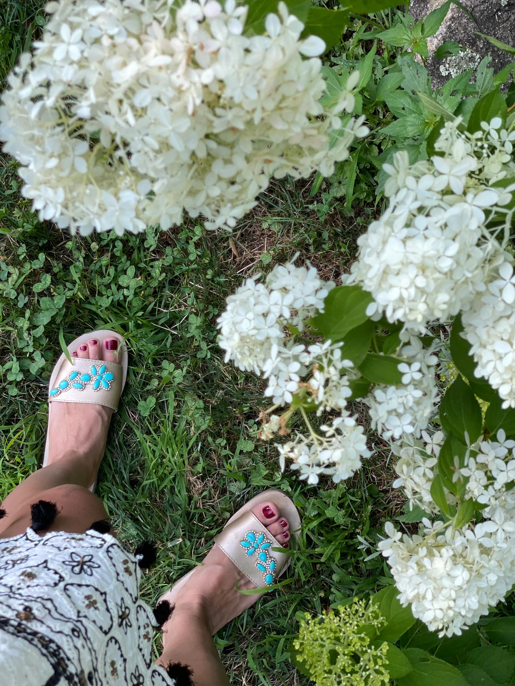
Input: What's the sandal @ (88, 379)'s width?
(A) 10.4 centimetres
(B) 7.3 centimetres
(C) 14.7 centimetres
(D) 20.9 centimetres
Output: A
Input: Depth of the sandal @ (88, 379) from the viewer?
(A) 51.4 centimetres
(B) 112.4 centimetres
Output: B
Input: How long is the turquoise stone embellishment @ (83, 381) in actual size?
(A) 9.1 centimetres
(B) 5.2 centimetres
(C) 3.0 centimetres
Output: A
